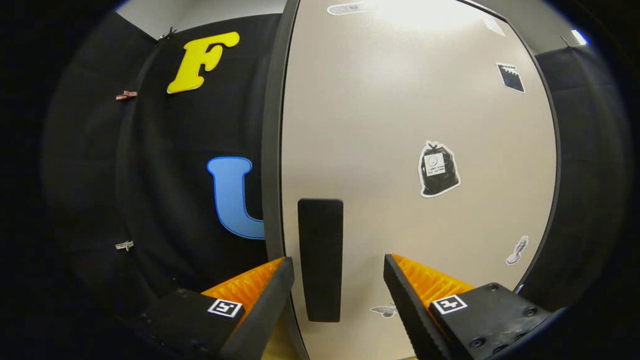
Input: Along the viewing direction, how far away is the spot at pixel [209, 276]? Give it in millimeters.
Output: 586
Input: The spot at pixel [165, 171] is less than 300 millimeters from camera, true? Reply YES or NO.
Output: NO.
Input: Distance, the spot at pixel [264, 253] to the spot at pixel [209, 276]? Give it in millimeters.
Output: 274
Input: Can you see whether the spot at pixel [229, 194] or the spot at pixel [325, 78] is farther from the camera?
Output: spot at pixel [229, 194]
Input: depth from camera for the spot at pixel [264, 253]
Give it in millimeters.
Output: 584
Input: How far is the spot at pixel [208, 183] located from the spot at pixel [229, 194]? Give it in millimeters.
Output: 82
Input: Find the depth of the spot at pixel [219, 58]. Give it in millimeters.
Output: 524
